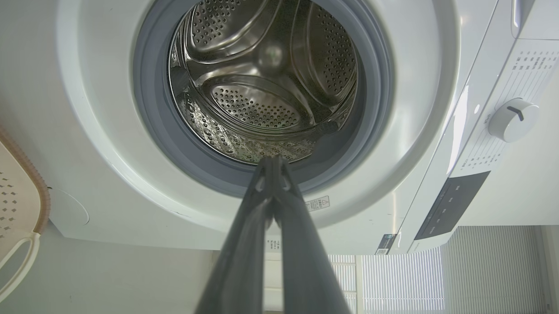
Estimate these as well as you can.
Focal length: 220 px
Report the depth value at the white dial @ (513, 119).
A. 15.8 centimetres
B. 27.7 centimetres
C. 85.1 centimetres
D. 48.6 centimetres
B.
please estimate depth for the dark control panel @ (450, 206)
A. 39.7 centimetres
B. 20.9 centimetres
A.
is the camera less than 30 centimetres away from the surface at (181, 208)
A. Yes
B. No
B.
Which one is farther, camera-wise: the surface at (153, 81) or the surface at (321, 46)?
A. the surface at (153, 81)
B. the surface at (321, 46)
B.
So how far away from us is the surface at (96, 40) in this picture?
A. 8.2 centimetres
B. 26.7 centimetres
C. 4.6 centimetres
D. 14.8 centimetres
B.
how far away is the surface at (397, 40) from the camera in this shot
A. 168.1 centimetres
B. 90.1 centimetres
C. 25.9 centimetres
D. 48.3 centimetres
C.
